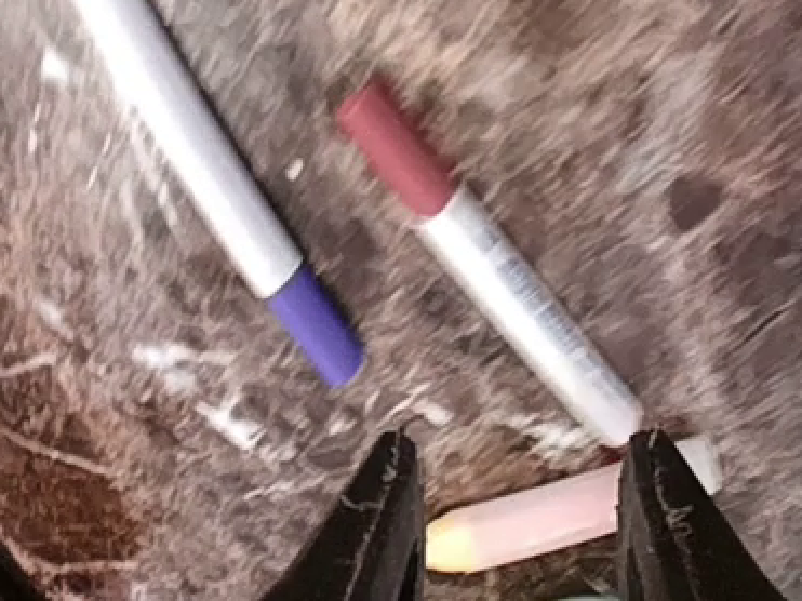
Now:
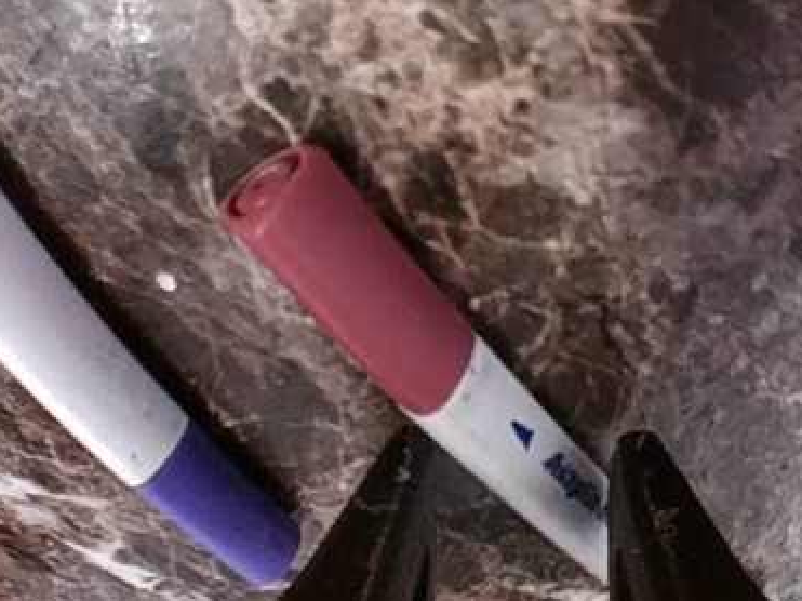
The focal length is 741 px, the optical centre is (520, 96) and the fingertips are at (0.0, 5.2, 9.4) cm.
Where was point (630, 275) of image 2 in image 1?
[530, 154]
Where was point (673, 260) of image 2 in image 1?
[553, 143]
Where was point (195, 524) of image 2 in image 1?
[302, 325]
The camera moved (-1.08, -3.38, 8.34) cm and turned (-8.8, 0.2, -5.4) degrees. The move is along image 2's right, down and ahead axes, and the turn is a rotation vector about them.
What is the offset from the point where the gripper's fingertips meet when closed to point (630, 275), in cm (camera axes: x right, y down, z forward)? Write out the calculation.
Same point in image 1: (530, 154)
Lens distortion: small
Corrected for the turn = (530, 154) rotated by (8.8, -0.2, 5.4) degrees = (527, 41)
Disparity in y = 41 − 275 = -234 px
Pixels from centre = 41 − 96 = -55 px
Depth = (focal length × move down − pixels from centre × move ahead) ÷ disparity = (741 × (-3.38) − (-55) × 8.34) ÷ (-234) = (-2504.58 − (-458.7)) ÷ (-234) = -2045.88 ÷ (-234) = 8.7 cm
Right of the camera = (x − centre x) × depth ÷ focal length = (630 − 520) × 8.7 ÷ 741 = 1.3 cm
Down from the camera = (y − centre y) × depth ÷ focal length = (275 − 96) × 8.7 ÷ 741 = 2.1 cm
Offset = (right, down, depth) − fingertips = (1.3, 2.1, 8.7) − (0.0, 5.2, 9.4) = (1.3, -3.1, -0.7) cm
Between the fingers? no
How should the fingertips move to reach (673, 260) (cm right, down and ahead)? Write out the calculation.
Same point in image 1: (553, 143)
Lens distortion: small
Corrected for the turn = (553, 143) rotated by (8.8, -0.2, 5.4) degrees = (551, 32)
Disparity in y = 32 − 260 = -228 px
Pixels from centre = 32 − 96 = -64 px
Depth = (focal length × move down − pixels from centre × move ahead) ÷ disparity = (741 × (-3.38) − (-64) × 8.34) ÷ (-228) = (-2504.58 − (-533.76)) ÷ (-228) = -1970.82 ÷ (-228) = 8.6 cm
Right of the camera = (x − centre x) × depth ÷ focal length = (673 − 520) × 8.6 ÷ 741 = 1.8 cm
Down from the camera = (y − centre y) × depth ÷ focal length = (260 − 96) × 8.6 ÷ 741 = 1.9 cm
Offset = (right, down, depth) − fingertips = (1.8, 1.9, 8.6) − (0.0, 5.2, 9.4) = (1.8, -3.3, -0.8) cm
Between the fingers? no
